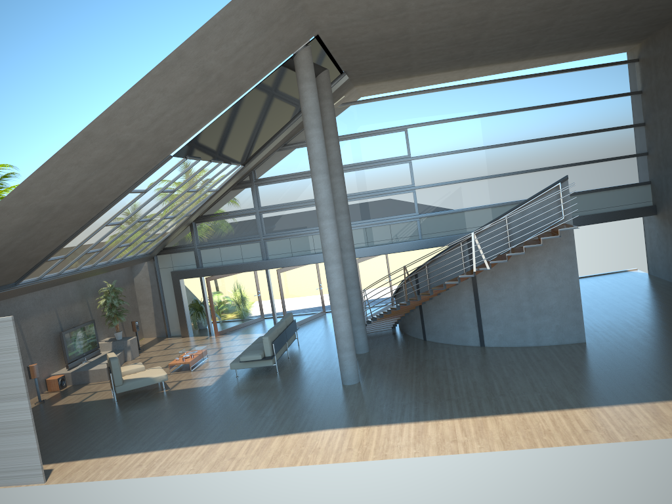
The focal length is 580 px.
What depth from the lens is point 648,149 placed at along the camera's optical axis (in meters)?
17.7

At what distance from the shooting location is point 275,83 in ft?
40.4

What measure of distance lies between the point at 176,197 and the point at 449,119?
8.36m

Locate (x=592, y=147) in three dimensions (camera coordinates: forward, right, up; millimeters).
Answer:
(17758, 7839, 3194)

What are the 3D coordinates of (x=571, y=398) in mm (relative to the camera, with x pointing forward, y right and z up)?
(9711, 3937, -2436)

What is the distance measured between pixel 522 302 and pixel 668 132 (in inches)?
297

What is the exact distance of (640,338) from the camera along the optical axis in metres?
12.3

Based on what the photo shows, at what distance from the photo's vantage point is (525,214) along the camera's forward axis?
12577 mm

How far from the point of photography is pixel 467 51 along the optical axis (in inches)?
590

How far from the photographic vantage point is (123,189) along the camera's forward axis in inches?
478

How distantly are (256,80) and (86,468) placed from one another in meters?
7.71

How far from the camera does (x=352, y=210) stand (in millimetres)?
18073

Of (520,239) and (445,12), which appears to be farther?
(520,239)

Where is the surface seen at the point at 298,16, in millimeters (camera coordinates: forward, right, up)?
(10076, -642, 4085)

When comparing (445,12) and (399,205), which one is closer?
(445,12)

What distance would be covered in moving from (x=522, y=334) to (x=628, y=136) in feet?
28.4

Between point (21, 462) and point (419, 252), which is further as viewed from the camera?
point (419, 252)

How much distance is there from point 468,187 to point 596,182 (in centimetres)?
397

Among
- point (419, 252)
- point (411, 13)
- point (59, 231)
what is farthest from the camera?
point (419, 252)

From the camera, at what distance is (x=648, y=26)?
15.2 m

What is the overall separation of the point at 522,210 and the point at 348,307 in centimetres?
396

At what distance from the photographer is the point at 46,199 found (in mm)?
9993

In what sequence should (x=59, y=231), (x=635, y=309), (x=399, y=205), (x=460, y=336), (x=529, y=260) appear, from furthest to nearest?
(x=399, y=205), (x=635, y=309), (x=460, y=336), (x=529, y=260), (x=59, y=231)
